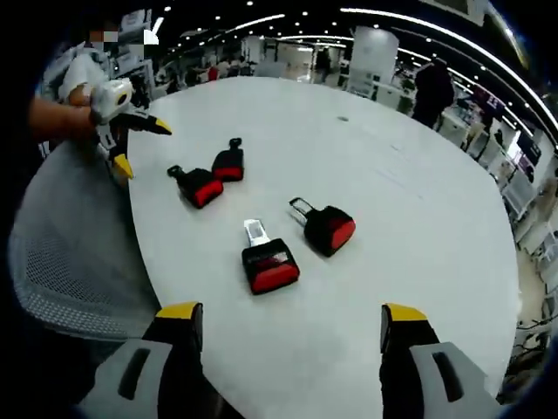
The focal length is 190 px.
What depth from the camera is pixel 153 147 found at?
0.38 m

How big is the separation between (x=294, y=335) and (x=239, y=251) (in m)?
0.12

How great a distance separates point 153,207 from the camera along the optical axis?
25.6 centimetres

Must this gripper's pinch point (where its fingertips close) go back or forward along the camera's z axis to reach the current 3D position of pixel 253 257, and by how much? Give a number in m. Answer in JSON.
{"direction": "forward", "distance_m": 0.073}

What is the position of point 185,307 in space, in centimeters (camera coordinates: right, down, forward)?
(-6.6, 6.1, 10.0)

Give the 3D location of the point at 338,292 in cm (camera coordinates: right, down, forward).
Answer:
(6.9, 9.6, 21.1)

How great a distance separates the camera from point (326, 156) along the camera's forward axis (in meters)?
0.43

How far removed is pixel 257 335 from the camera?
16.6 cm

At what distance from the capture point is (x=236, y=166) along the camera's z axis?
0.31 metres

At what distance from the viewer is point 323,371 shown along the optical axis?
144mm

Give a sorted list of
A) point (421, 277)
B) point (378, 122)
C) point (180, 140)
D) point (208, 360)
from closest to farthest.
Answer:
point (208, 360), point (421, 277), point (180, 140), point (378, 122)

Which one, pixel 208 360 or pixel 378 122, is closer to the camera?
pixel 208 360

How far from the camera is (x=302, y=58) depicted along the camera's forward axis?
10.706ft

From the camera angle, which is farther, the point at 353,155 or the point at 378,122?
the point at 378,122

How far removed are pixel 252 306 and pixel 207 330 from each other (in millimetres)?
59

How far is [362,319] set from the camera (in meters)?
0.19

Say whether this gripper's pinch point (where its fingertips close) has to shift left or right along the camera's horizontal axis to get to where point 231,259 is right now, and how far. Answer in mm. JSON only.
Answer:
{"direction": "left", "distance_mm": 70}

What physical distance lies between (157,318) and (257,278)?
11.5 cm

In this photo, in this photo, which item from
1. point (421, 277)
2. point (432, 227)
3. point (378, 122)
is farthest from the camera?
point (378, 122)

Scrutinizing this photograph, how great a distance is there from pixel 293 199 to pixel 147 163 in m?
0.35

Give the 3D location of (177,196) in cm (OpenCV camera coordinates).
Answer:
(-18.3, -3.3, 27.9)

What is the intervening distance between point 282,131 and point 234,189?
0.956 feet

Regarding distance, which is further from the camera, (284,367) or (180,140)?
(180,140)

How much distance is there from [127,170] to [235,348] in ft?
1.05

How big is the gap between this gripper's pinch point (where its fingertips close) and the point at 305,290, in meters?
0.09

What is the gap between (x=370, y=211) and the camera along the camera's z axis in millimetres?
321

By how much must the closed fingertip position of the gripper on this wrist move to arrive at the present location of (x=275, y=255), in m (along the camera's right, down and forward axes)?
(-0.014, -0.018, 0.077)
